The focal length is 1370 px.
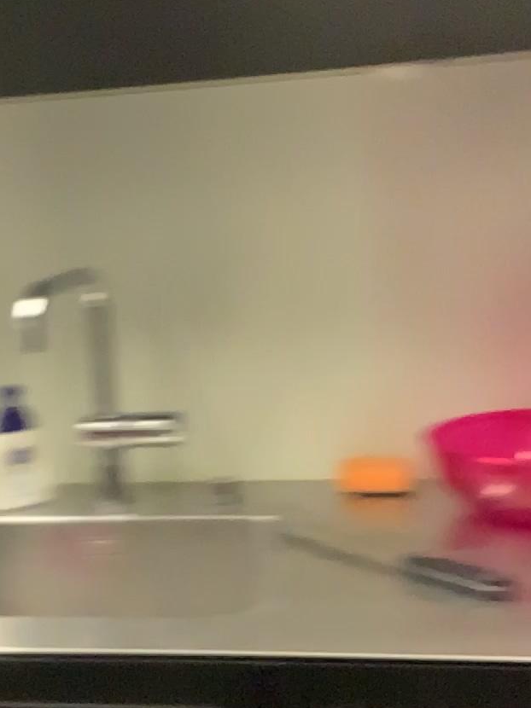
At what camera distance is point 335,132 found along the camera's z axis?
180 cm

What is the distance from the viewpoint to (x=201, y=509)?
1836 millimetres

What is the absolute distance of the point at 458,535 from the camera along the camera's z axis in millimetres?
1703

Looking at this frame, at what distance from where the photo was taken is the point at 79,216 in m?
1.86

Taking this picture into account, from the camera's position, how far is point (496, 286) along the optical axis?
1.82m

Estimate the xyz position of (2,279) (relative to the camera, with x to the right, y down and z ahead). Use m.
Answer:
(-0.36, -0.10, 1.89)

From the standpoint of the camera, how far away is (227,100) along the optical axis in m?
1.81

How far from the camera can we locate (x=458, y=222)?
5.92ft

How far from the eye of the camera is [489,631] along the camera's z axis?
4.27ft

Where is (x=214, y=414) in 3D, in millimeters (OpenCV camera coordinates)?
(-70, 83, 1887)

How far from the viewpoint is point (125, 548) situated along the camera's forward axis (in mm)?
1743
